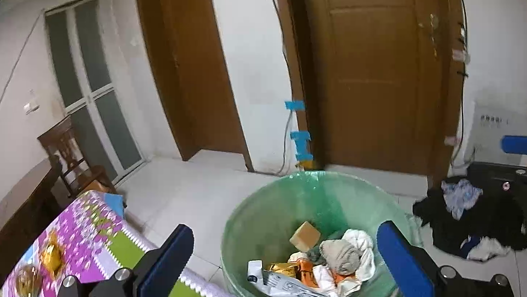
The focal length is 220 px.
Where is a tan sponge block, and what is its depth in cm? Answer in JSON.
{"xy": [305, 238], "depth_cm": 38.9}
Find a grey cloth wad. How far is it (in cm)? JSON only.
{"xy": [339, 254], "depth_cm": 30.5}
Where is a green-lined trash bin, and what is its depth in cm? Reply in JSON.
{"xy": [270, 215], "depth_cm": 38.1}
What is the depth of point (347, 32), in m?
1.119
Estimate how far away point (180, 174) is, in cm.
193.6
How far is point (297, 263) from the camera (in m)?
0.354
